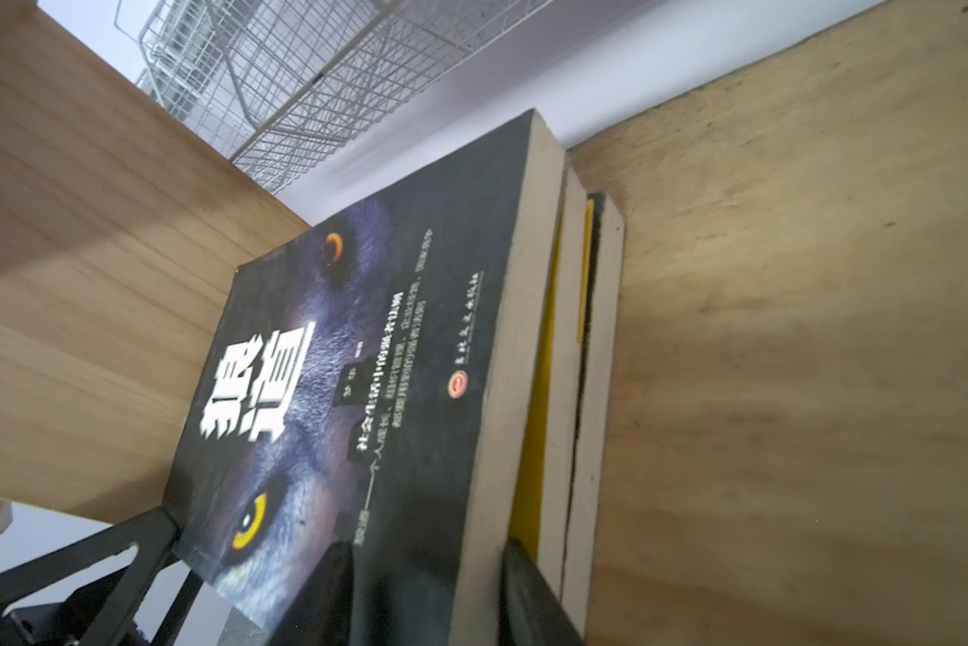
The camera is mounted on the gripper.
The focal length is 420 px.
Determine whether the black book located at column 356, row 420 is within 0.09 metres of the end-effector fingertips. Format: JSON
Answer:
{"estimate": true}
